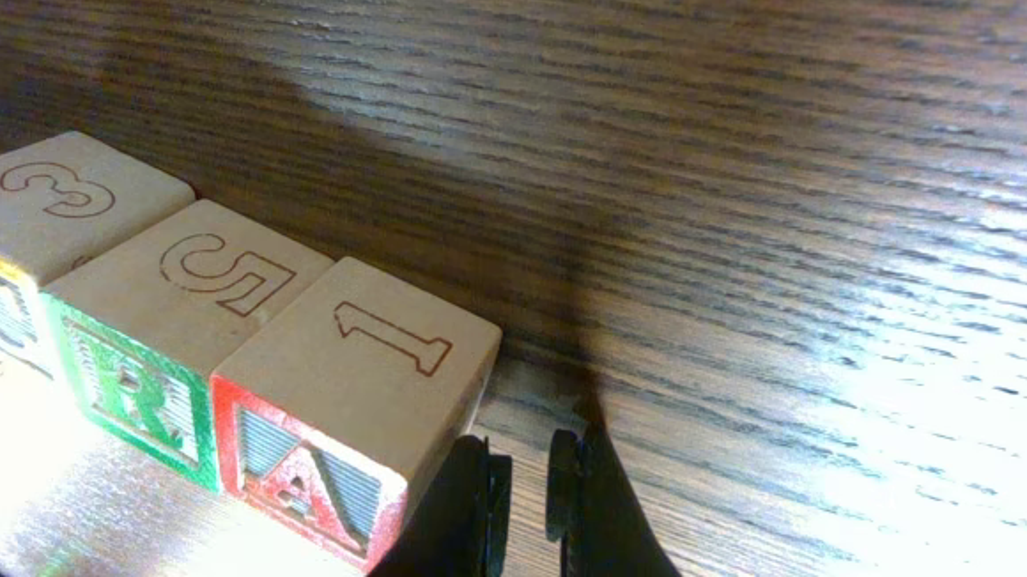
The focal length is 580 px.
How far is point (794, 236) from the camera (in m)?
0.066
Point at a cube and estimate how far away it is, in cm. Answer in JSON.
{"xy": [347, 392], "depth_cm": 7.5}
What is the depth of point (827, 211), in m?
0.064
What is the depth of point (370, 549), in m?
0.079
